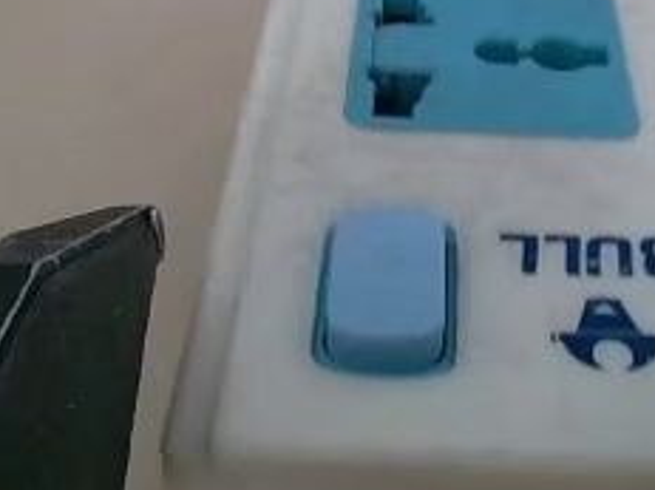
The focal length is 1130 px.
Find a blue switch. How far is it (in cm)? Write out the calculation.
Location: (387, 290)
Edge pixels: (318, 291), (455, 291)
Size in pixels = 455 - 318 = 137 px
True size: about 1.2 cm
Depth = focal length * true size / size in pixels = 1130 * 1.2 / 137 = 9.9 cm
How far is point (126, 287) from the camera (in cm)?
9.1
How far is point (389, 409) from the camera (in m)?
0.093
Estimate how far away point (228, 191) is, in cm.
11.3
